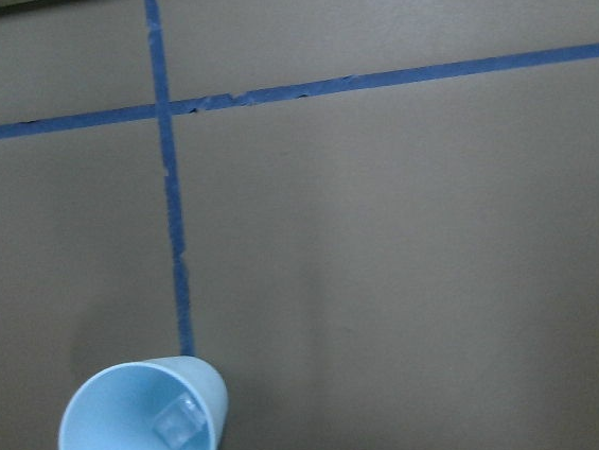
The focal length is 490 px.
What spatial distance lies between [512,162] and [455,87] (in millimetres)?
64

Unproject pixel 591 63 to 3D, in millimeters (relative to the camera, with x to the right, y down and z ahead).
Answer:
(198, -110, 329)

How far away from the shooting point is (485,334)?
0.32m

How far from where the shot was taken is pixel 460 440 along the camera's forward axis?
1.016 ft

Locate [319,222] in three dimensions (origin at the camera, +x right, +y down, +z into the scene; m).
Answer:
(0.014, -0.002, 0.329)

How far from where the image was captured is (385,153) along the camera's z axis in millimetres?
331

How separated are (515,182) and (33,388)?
0.35 metres

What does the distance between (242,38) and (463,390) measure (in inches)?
11.02

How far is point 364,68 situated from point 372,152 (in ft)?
0.19

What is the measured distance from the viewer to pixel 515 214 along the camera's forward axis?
0.32 m

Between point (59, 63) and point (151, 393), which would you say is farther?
point (59, 63)

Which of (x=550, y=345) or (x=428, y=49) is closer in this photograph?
(x=550, y=345)

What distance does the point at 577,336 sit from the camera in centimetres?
31.2

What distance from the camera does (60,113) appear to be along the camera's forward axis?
13.68 inches

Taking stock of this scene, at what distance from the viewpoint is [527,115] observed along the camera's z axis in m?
0.33

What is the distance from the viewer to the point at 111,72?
348mm

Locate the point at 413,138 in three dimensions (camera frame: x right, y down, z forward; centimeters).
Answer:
(7.8, -5.9, 33.1)

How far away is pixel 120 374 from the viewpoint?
258 mm

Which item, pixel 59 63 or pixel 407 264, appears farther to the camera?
pixel 59 63

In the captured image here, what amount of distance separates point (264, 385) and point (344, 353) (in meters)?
0.06

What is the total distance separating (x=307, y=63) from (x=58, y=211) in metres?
0.20
